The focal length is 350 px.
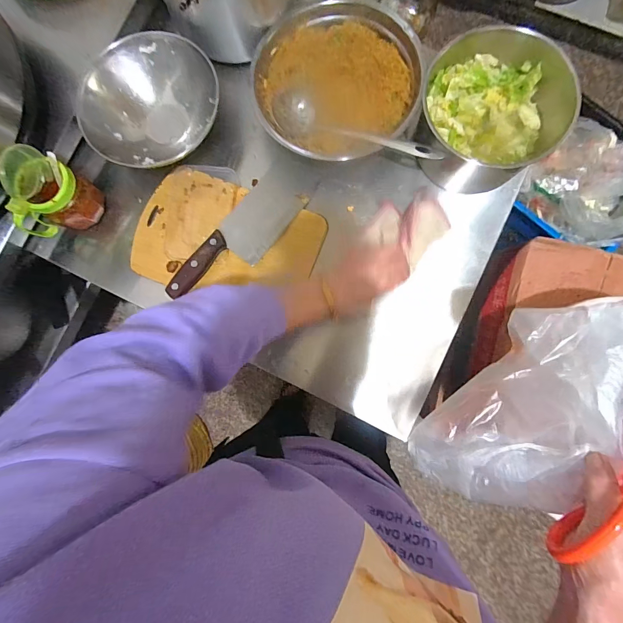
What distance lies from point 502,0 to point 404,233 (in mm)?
1491

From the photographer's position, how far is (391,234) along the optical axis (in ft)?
1.616

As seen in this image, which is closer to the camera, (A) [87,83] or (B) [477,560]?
(A) [87,83]

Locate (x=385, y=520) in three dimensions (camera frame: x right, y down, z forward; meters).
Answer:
(0.067, 0.188, 0.311)

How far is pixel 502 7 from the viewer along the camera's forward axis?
52.95 inches

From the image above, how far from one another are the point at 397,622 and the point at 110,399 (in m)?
0.221

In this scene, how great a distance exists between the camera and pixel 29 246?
52.9 cm

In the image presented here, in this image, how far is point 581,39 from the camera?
52.10 inches

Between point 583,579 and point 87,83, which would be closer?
point 583,579

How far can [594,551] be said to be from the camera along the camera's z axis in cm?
25.5

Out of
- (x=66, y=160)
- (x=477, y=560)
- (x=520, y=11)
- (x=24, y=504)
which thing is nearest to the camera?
(x=24, y=504)

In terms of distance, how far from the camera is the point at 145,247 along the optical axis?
0.549m

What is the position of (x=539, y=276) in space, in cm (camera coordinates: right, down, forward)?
(40.7, -6.1, 61.5)

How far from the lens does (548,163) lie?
85.4 centimetres

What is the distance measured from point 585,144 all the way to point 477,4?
3.198ft

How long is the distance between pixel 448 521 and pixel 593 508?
1.149 meters

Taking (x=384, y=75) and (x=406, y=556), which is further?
(x=384, y=75)

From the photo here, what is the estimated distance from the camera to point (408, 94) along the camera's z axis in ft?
1.710

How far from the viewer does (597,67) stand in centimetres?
133.6

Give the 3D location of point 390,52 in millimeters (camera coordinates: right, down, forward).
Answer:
(117, -385, 513)

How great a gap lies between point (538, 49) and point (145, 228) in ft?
2.022

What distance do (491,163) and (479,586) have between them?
136.0cm

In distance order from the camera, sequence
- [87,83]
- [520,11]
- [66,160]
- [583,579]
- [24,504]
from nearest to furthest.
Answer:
[24,504] < [583,579] < [87,83] < [66,160] < [520,11]
